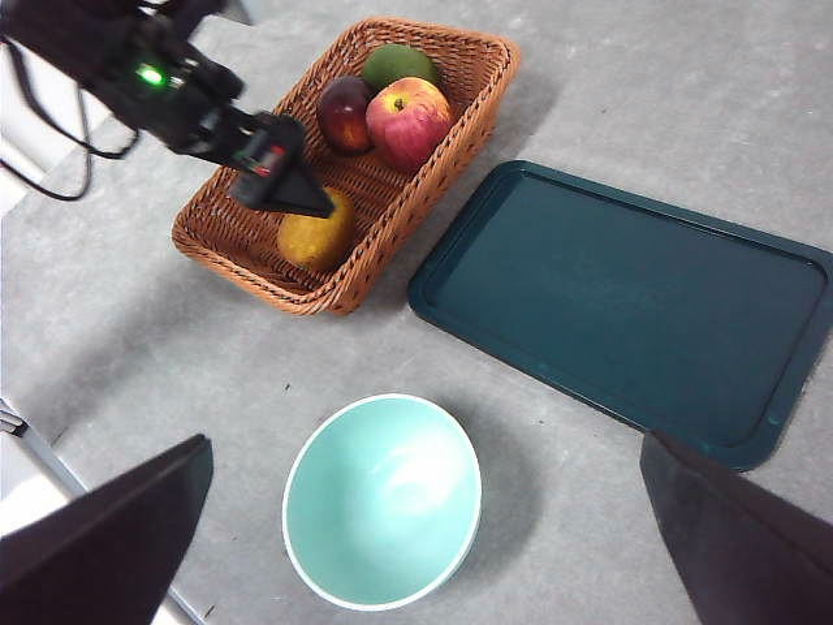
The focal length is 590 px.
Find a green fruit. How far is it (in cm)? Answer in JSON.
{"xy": [400, 63], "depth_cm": 51.1}
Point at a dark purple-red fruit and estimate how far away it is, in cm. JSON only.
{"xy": [345, 113], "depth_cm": 50.7}
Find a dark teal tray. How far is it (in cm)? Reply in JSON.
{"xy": [638, 306], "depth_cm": 40.2}
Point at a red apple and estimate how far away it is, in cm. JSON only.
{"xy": [406, 120], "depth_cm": 46.1}
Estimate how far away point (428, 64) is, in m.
0.52
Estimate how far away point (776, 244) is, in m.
0.39
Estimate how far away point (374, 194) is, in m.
0.52
